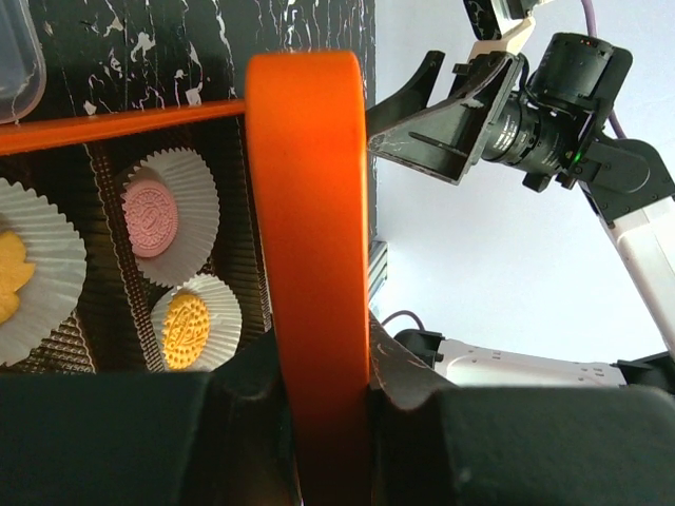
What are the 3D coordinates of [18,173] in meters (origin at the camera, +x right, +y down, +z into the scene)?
(-0.133, -0.035, 0.169)

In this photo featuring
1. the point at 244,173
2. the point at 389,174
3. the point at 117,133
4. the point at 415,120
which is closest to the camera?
the point at 117,133

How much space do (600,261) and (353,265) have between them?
0.736m

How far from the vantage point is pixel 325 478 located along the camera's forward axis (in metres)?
0.088

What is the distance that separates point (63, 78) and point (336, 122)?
195mm

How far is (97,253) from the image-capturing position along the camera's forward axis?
0.178 m

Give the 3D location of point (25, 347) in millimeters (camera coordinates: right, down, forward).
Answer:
(-124, 36, 161)

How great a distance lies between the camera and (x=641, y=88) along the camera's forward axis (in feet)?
1.824

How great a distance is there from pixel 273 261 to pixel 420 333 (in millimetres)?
472

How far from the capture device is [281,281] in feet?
0.235

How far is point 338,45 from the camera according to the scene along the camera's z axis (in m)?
0.488

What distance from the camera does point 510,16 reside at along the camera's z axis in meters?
0.328

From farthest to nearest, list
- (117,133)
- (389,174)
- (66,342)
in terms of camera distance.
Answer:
(389,174), (66,342), (117,133)

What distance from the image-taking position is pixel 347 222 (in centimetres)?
6.8

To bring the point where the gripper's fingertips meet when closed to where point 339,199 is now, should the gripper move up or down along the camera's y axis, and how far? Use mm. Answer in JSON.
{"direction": "up", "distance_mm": 29}

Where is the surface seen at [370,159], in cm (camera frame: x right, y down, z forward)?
(5.0, -15.5, 65.6)

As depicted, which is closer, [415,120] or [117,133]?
[117,133]

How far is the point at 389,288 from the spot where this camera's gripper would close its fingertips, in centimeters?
71.4

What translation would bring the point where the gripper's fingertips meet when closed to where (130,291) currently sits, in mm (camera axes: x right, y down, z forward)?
(-93, -4, 37)

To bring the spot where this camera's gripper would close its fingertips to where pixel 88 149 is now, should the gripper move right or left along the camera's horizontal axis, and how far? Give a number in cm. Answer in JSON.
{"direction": "left", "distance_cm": 9.6}

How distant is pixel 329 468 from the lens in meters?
0.088

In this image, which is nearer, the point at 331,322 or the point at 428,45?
the point at 331,322

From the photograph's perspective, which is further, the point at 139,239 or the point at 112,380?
the point at 139,239

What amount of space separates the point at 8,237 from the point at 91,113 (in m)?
0.082

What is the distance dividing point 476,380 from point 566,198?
0.367 m

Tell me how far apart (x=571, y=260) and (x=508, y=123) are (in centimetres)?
43.3

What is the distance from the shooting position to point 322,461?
0.284 ft
